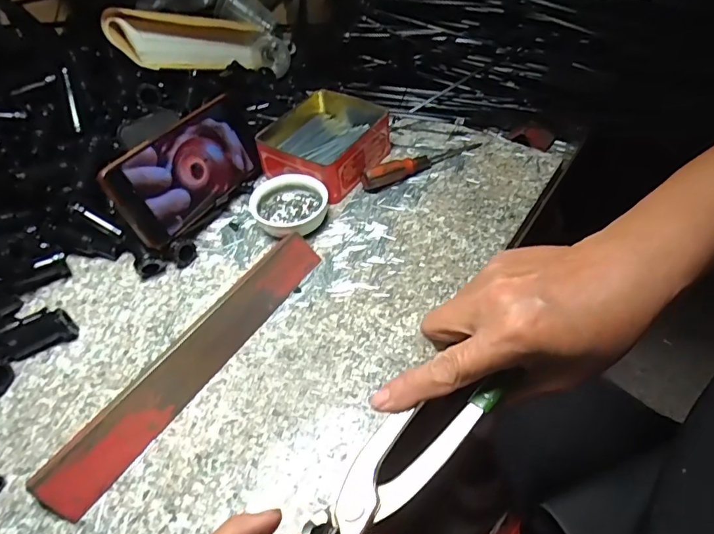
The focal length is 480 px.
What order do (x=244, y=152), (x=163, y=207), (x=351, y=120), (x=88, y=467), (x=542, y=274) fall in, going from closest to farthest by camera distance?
(x=542, y=274) → (x=88, y=467) → (x=163, y=207) → (x=244, y=152) → (x=351, y=120)

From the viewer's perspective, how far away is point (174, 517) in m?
0.31

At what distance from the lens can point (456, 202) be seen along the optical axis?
1.614ft

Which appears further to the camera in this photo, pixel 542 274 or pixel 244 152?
pixel 244 152

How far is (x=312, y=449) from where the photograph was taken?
328 mm

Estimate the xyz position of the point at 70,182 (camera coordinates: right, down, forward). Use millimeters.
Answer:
(-263, -78, 472)

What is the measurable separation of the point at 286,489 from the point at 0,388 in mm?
235

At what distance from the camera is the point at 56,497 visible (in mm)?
311

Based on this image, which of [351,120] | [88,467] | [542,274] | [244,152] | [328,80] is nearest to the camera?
[542,274]

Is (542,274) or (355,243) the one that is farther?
(355,243)

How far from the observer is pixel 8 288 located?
0.44 meters

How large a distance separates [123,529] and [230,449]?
75 mm

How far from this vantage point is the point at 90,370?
39.0 centimetres

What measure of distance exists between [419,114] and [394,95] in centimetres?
5.1

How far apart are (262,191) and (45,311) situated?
210mm

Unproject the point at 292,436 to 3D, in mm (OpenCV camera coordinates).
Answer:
(-44, 119, 336)

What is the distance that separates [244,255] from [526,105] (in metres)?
0.37

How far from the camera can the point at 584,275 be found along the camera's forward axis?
23.7 centimetres

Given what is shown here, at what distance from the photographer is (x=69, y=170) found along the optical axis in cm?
47.1

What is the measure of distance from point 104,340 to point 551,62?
22.02 inches

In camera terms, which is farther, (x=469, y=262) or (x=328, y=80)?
(x=328, y=80)

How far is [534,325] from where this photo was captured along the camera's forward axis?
0.730 ft

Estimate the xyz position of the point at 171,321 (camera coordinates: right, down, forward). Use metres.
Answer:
(-0.155, 0.046, 0.417)
